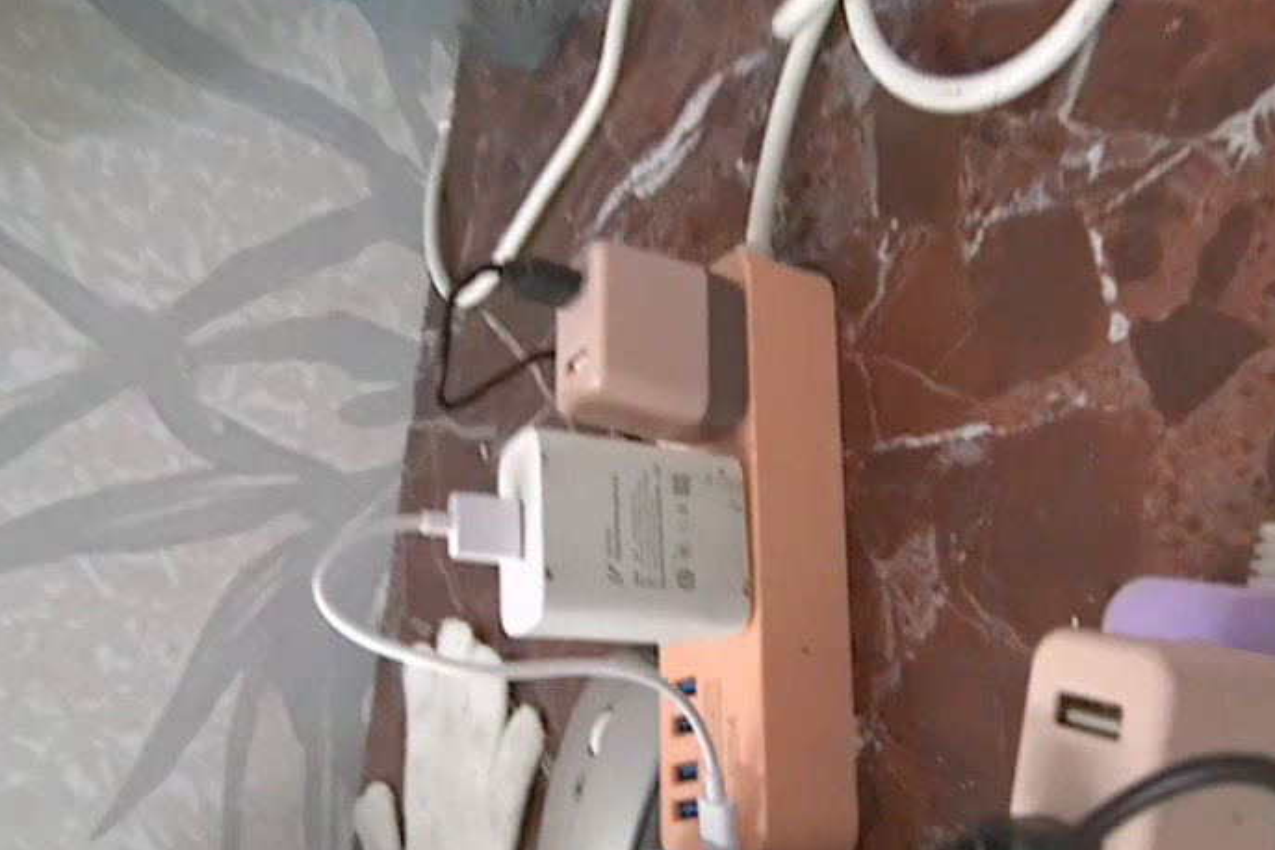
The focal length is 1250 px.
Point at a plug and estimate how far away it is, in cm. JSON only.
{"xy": [650, 329], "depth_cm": 32.2}
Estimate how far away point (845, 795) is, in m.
0.330
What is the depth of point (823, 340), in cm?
35.6
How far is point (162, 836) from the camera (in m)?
0.633
